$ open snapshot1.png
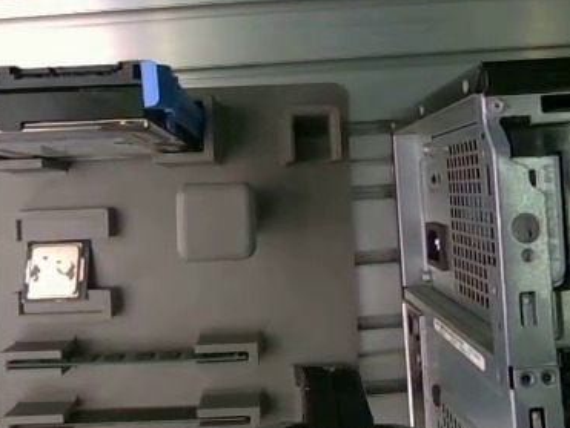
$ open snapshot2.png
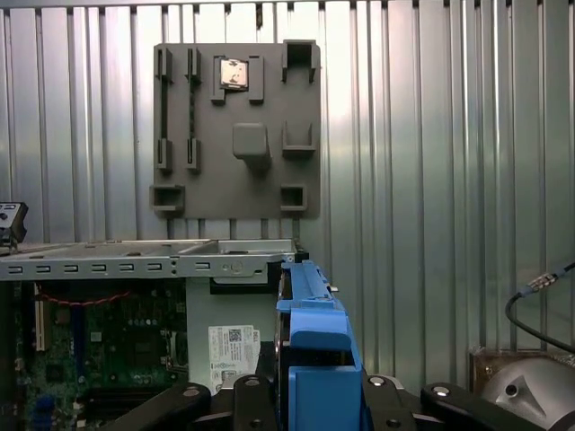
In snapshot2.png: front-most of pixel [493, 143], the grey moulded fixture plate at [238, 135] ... the grey moulded fixture plate at [238, 135]
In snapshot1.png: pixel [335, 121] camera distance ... 33 centimetres
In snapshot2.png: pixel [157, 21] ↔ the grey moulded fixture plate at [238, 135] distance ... 26 centimetres
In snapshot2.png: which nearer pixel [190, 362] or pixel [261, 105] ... pixel [190, 362]
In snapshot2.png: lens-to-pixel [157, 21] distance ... 44 centimetres
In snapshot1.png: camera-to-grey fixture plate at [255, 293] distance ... 37 centimetres
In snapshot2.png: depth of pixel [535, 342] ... 45 centimetres
